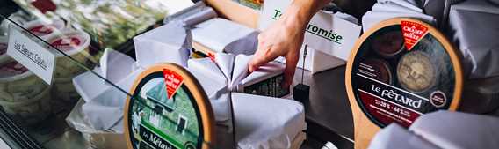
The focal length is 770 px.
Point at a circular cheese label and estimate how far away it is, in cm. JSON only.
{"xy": [403, 72], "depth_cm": 127.8}
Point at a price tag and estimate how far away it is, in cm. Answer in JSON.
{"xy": [31, 55], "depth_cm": 144.3}
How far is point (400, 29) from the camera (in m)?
1.264
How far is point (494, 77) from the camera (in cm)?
129.5
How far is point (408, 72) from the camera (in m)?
1.273
